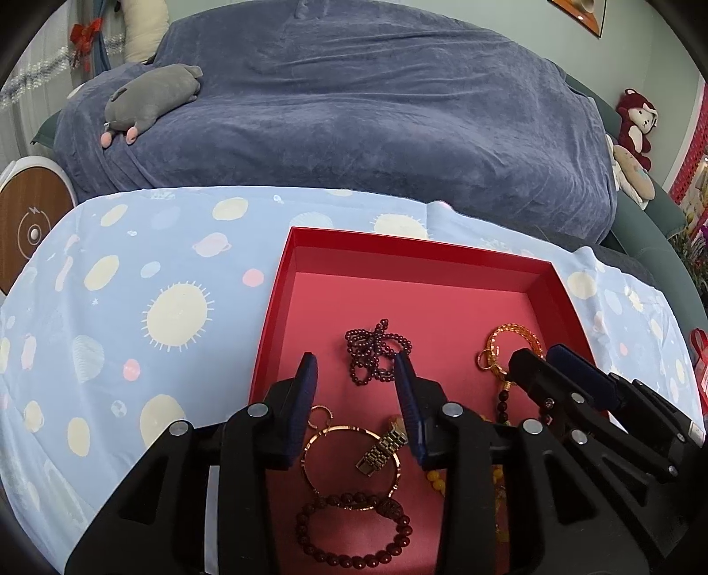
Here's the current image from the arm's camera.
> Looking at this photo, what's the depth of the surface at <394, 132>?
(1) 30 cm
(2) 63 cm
(2) 63 cm
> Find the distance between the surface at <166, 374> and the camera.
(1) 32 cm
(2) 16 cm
(2) 16 cm
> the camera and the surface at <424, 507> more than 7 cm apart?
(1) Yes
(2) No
(1) Yes
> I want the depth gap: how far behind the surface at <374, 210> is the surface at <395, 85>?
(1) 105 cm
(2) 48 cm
(2) 48 cm
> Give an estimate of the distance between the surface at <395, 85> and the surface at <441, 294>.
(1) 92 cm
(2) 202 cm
(1) 92 cm
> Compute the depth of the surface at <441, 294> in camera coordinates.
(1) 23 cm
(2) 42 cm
(1) 23 cm
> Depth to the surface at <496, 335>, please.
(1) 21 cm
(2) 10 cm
(1) 21 cm
